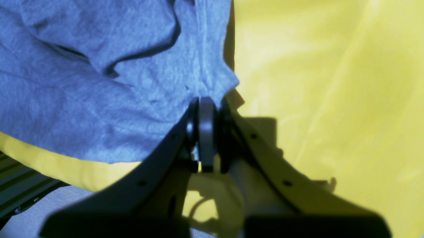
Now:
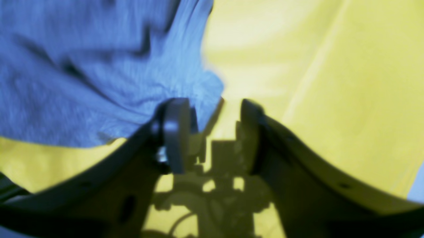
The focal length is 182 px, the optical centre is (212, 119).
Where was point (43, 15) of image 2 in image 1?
out of view
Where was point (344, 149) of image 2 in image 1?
[409, 115]
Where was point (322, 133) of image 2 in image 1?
[380, 98]
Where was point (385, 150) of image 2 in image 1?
out of view
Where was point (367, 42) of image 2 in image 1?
out of view
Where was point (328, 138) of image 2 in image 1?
[388, 104]
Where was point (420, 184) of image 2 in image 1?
out of view
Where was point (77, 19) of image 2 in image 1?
out of view
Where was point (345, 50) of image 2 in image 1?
out of view
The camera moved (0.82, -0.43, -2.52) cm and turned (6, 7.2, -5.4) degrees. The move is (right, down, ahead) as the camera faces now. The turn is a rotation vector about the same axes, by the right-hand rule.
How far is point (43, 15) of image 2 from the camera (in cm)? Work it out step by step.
Same point in image 1: out of view, so can't triangulate
Depth ~ 14.0 cm
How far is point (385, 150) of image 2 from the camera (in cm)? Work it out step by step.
Same point in image 1: out of view, so can't triangulate
Depth ~ 23.3 cm
